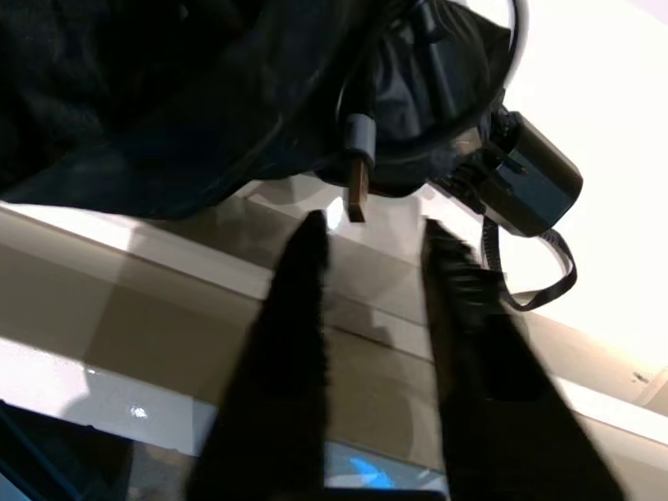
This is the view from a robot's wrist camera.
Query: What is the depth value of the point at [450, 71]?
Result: Somewhere near 0.151 m.
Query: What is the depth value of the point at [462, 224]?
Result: Somewhere near 0.251 m.
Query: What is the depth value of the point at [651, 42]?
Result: Somewhere near 0.220 m.
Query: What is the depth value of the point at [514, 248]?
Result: Somewhere near 0.259 m.
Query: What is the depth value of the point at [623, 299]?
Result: Somewhere near 0.271 m.
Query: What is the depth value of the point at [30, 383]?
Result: Somewhere near 0.127 m.
